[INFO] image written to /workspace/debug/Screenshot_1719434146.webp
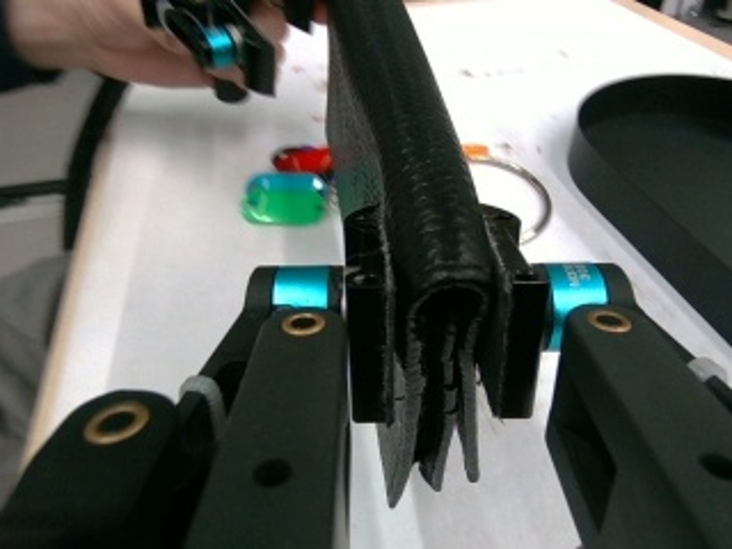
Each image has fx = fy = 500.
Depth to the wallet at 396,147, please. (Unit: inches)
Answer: 4.3
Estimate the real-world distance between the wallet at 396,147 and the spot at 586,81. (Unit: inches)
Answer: 14.2
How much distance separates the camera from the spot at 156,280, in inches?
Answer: 9.9
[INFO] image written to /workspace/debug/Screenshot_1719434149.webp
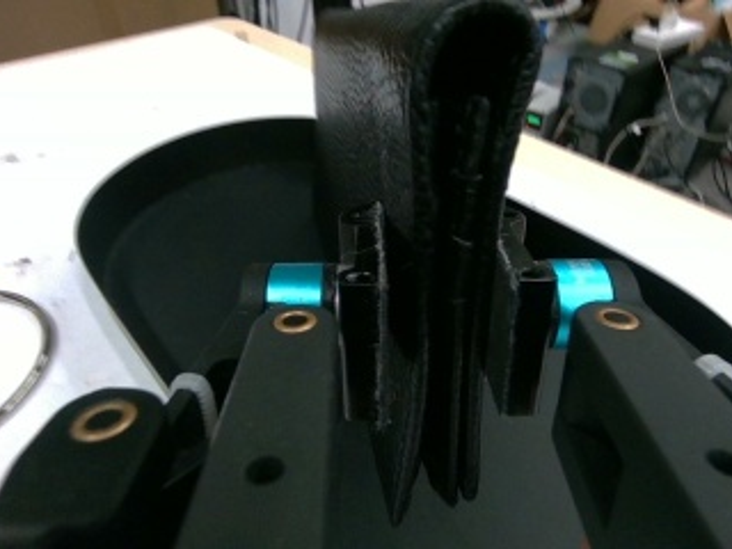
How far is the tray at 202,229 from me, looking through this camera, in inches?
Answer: 10.1
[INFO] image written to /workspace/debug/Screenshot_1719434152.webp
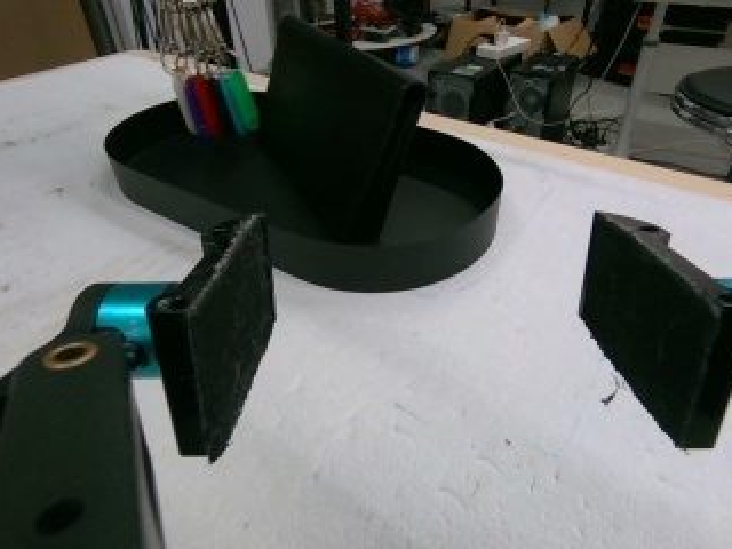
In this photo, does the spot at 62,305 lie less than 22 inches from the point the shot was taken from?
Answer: yes
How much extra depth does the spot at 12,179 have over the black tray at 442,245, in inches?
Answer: 5.1
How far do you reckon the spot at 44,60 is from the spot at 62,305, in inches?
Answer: 77.9
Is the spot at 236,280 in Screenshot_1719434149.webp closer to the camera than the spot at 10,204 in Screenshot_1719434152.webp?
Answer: yes
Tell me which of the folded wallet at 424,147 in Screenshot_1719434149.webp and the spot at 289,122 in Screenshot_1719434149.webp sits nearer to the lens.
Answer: folded wallet at 424,147 in Screenshot_1719434149.webp
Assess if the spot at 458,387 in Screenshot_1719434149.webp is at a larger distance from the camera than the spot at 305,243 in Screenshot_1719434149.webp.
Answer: no
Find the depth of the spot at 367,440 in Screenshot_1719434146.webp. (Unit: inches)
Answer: 7.3
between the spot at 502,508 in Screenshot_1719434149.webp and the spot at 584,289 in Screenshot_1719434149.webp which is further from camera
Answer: spot at 502,508 in Screenshot_1719434149.webp
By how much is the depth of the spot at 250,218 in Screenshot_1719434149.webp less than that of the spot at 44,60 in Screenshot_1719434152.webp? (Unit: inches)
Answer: 60.4
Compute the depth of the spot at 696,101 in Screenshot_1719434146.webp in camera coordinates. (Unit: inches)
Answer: 13.0
